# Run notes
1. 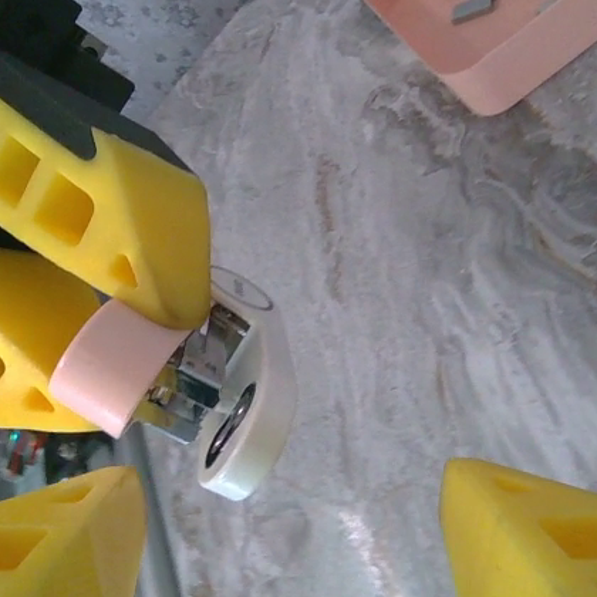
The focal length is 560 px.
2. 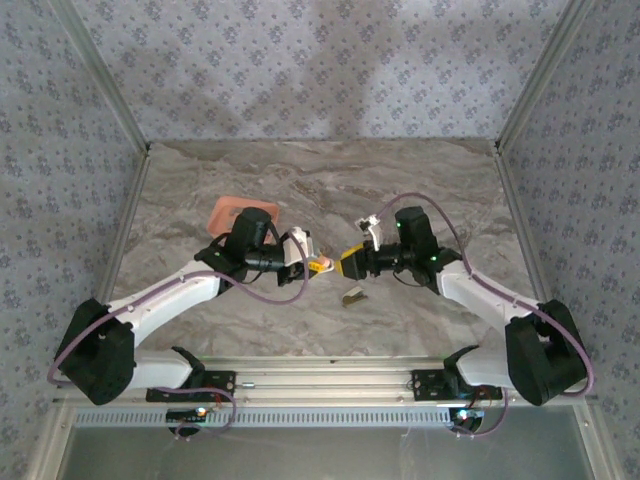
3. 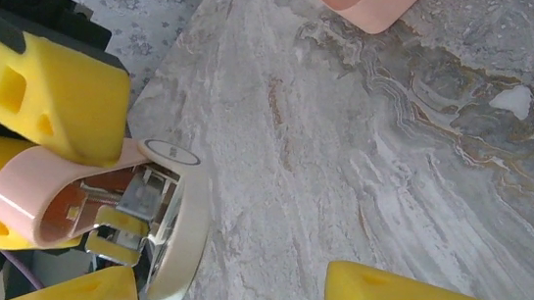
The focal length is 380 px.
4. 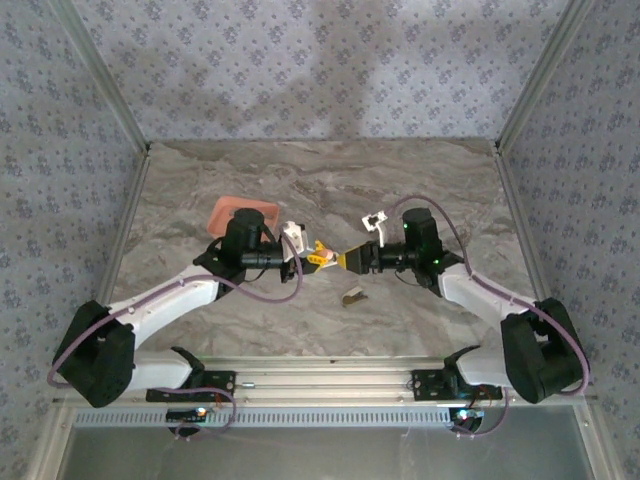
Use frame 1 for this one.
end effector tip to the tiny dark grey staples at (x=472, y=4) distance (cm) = 35.3
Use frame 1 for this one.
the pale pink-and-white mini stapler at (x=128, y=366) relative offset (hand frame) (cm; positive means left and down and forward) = (2.8, -1.8, 1.0)
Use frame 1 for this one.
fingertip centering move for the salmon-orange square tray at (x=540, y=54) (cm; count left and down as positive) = (-12.9, -5.6)
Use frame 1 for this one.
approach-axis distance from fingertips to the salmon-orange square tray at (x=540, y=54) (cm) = 23.1
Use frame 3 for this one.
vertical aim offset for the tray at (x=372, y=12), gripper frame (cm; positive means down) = -3.4
